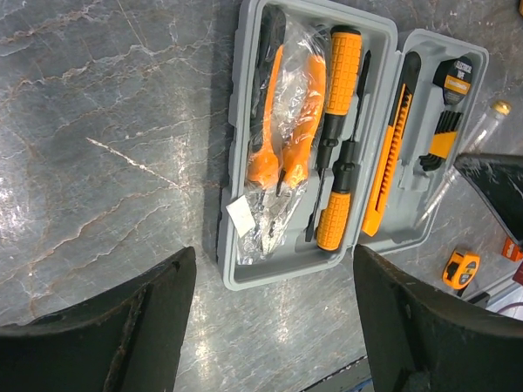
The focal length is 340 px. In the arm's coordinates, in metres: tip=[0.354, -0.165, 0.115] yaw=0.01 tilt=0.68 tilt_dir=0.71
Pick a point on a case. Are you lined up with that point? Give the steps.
Case: at (299, 257)
Spot straight below the gripper: (192, 182)
Offset right in the picture ≈ 0.082 m
Offset up in the picture ≈ -0.083 m
Picture right, in the arm's axes = (cos(yaw), sin(yaw)) = (cos(0.01), sin(0.01)) = (1.000, 0.010)
Picture up, in the arm's axes = (-sin(yaw), cos(yaw)) = (-0.010, 1.000)
Move = offset right * picture right + offset up * picture up = 0.082 * (1.000, 0.010) + (-0.083) * (-0.010, 1.000) = (0.083, -0.082) m
Goal = tip + move = (0.354, -0.165) + (0.083, -0.082) = (0.437, -0.247) m
Distance to move = sqrt(0.083^2 + (-0.082)^2) = 0.117 m
Lined up (within 0.02 m)? 0.117 >= 0.02, so no
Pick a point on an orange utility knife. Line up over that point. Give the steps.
Orange utility knife: at (410, 65)
Spot straight below the gripper: (192, 182)
Offset right in the picture ≈ 0.174 m
Offset up in the picture ≈ 0.069 m
Picture right, in the arm's axes = (cos(yaw), sin(yaw)) = (cos(0.01), sin(0.01)) = (1.000, 0.010)
Picture up, in the arm's axes = (-sin(yaw), cos(yaw)) = (-0.010, 1.000)
Move = offset right * picture right + offset up * picture up = 0.174 * (1.000, 0.010) + 0.069 * (-0.010, 1.000) = (0.173, 0.071) m
Goal = tip + move = (0.354, -0.165) + (0.173, 0.071) = (0.527, -0.094) m
Distance to move = sqrt(0.173^2 + 0.071^2) = 0.187 m
Lined up to begin with (within 0.02 m)? 0.187 >= 0.02, so no
